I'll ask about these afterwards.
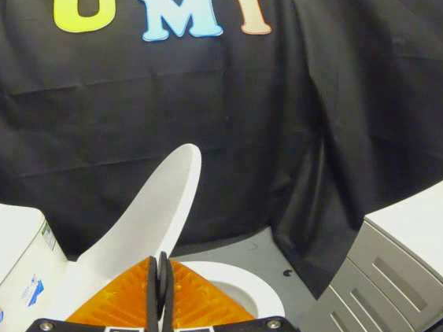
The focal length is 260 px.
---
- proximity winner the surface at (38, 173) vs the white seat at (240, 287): white seat at (240, 287)
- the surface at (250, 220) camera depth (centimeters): 135.3
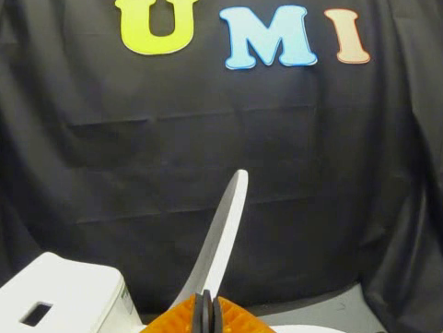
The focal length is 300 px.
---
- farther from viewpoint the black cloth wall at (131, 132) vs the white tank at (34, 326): black cloth wall
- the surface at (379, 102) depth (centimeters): 115.9
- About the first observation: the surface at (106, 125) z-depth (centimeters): 97.1
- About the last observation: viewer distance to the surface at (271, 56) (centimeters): 109.3
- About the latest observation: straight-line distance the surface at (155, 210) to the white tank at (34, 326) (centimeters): 77.9
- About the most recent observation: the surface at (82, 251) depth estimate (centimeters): 104.3
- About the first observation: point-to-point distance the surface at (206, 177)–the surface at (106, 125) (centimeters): 52.4
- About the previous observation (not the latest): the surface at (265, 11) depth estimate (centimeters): 108.6
